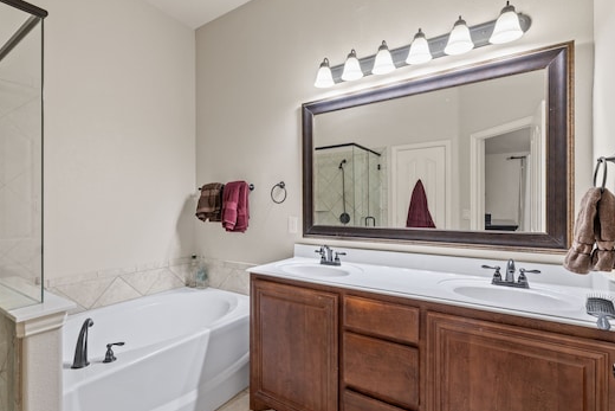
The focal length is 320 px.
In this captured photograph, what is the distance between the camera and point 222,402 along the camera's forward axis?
1988mm

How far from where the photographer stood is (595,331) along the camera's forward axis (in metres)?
1.05

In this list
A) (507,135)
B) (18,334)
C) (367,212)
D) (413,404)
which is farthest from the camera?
(367,212)

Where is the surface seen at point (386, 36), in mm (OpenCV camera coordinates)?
(472, -1024, 1988)

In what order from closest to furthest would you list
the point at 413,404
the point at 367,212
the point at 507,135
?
the point at 413,404
the point at 507,135
the point at 367,212

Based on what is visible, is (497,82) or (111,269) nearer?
(497,82)

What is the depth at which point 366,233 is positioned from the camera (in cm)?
206

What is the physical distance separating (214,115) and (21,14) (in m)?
1.54

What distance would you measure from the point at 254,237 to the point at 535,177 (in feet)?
5.98

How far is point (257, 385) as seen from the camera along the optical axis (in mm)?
1843

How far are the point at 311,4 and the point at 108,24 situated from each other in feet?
4.75

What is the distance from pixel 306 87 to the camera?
2303mm

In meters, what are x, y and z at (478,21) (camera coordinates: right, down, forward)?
(0.88, -0.95, 1.72)

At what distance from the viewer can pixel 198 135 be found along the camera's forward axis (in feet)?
9.44

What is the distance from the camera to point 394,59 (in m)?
1.92

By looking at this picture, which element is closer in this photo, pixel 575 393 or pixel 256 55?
pixel 575 393

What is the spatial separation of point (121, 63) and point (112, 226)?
1198 millimetres

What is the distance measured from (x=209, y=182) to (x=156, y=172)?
0.44 metres

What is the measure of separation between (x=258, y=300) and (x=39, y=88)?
1424mm

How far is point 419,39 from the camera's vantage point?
1.77 meters

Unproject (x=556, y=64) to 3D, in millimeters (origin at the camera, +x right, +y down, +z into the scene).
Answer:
(1135, -643, 1532)

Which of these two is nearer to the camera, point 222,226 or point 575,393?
point 575,393

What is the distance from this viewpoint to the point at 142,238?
248 cm
